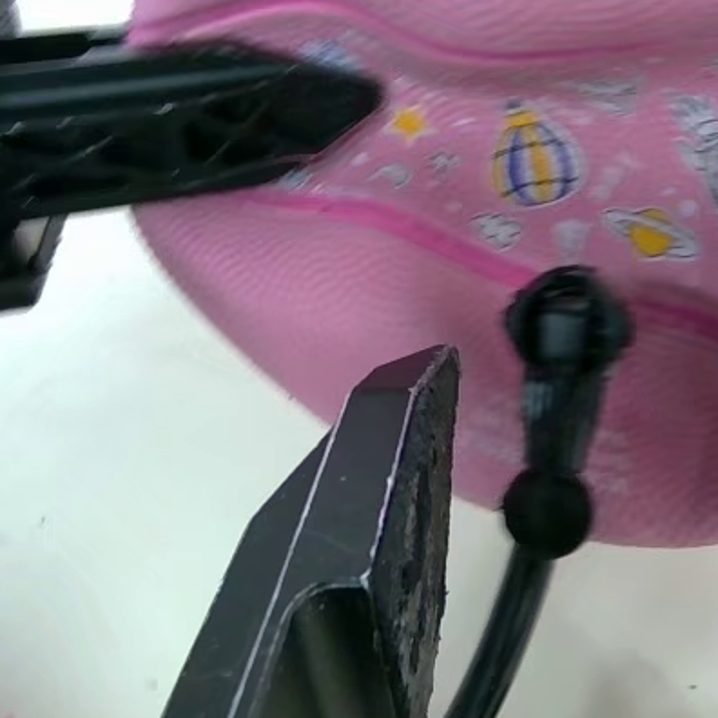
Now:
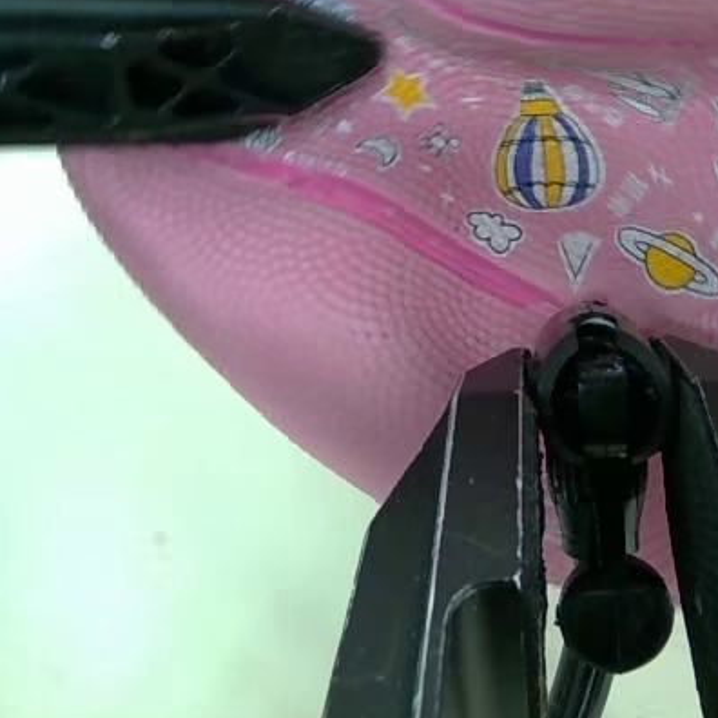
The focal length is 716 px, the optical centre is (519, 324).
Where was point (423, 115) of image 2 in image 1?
[426, 139]
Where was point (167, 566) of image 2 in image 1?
hidden
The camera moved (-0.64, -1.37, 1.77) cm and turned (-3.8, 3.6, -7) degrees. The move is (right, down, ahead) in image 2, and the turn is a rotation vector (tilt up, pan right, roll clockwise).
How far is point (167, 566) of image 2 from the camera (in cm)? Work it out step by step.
Same point in image 1: hidden, so can't triangulate
Depth by eye: about 17.5 cm
